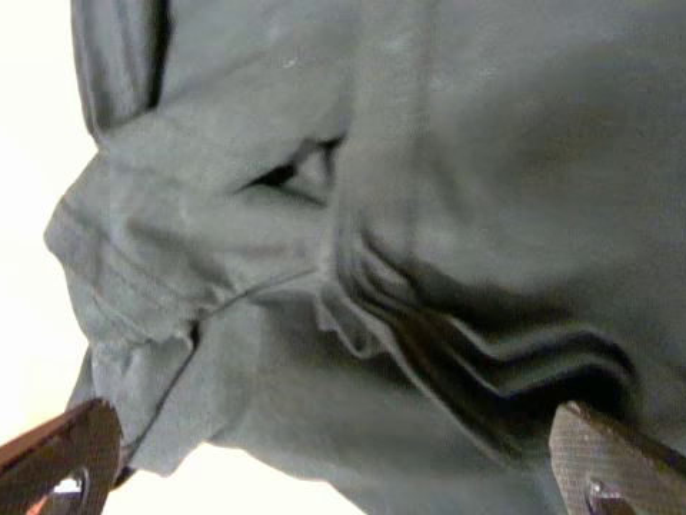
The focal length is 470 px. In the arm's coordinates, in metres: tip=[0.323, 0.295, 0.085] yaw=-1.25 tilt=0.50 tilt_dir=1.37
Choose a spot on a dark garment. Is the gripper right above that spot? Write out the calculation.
Dark garment: at (426, 209)
Going straight down, the gripper lands at: (435, 312)
Offset right in the image: about -0.003 m
Offset up in the image: about 0.038 m
Image right, in the arm's axes = (cos(yaw), sin(yaw)) = (cos(-1.25), sin(-1.25)) = (0.315, -0.949)
Image up, in the arm's axes = (-sin(yaw), cos(yaw)) = (0.949, 0.315)
Move = offset right * image right + offset up * image up = -0.003 * (0.315, -0.949) + 0.038 * (0.949, 0.315) = (0.035, 0.015) m
Goal = tip + move = (0.323, 0.295) + (0.035, 0.015) = (0.358, 0.310) m
Length of the move = sqrt(0.035^2 + 0.015^2) = 0.038 m
Lined up (within 0.02 m)? 0.038 >= 0.02, so no
